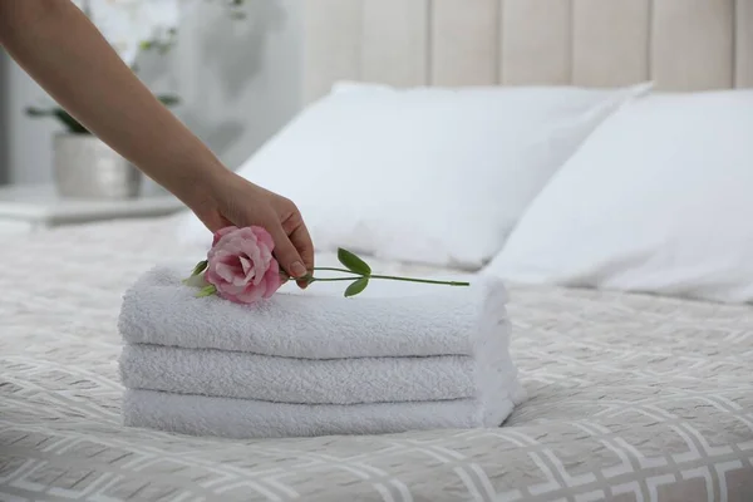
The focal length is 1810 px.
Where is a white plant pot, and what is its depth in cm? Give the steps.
Position in the image: (92, 170)
Edge pixels: (54, 152), (139, 190)
Size in pixels = √((139 - 54)² + (190 - 152)²) = 93 px
Physical size ≈ 17.6 cm
Depth = focal length × physical size / size in pixels = 1810 × 17.6 / 93 = 342.5 cm
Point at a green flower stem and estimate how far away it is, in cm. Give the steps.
Position in the image: (379, 276)
Edge pixels: (309, 277), (469, 284)
Size in pixels = √((469 - 309)² + (284 - 277)²) = 160 px
Physical size ≈ 13.2 cm
Depth = focal length × physical size / size in pixels = 1810 × 13.2 / 160 = 149.3 cm
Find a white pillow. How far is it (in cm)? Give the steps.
Position in the image: (424, 166)
Edge pixels: (191, 222), (646, 87)
Size in pixels = √((646 - 191)² + (222 - 87)²) = 475 px
Physical size ≈ 63.5 cm
Depth = focal length × physical size / size in pixels = 1810 × 63.5 / 475 = 242.0 cm
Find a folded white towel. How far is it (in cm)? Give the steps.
Position in the image: (308, 417)
Edge pixels: (123, 413), (518, 402)
Size in pixels = √((518 - 123)² + (413 - 402)²) = 395 px
Physical size ≈ 31.0 cm
Depth = focal length × physical size / size in pixels = 1810 × 31.0 / 395 = 142.1 cm
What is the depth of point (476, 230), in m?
2.31
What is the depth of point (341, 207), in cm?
240.1
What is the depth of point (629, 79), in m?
2.62
